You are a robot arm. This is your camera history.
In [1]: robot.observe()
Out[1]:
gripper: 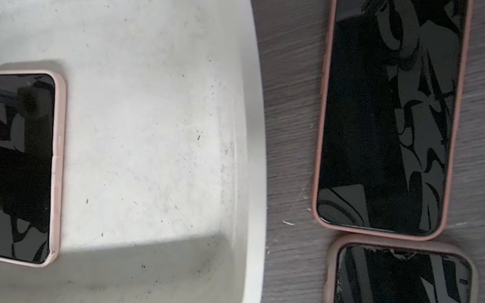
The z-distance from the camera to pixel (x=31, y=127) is 24.0 centimeters.
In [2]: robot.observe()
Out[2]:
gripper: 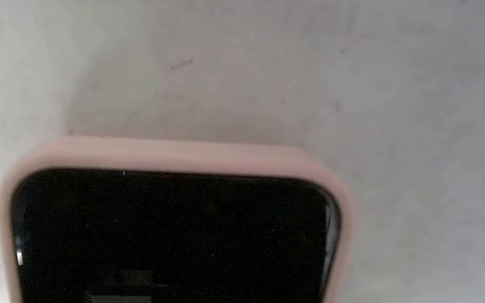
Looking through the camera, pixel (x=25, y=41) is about 6.7 centimeters away.
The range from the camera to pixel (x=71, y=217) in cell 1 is 24.5 centimeters.
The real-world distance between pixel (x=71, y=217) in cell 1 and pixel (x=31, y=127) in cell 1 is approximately 7.7 centimeters.
